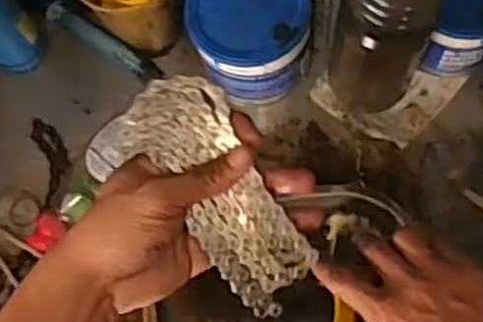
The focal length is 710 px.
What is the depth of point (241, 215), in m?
0.457
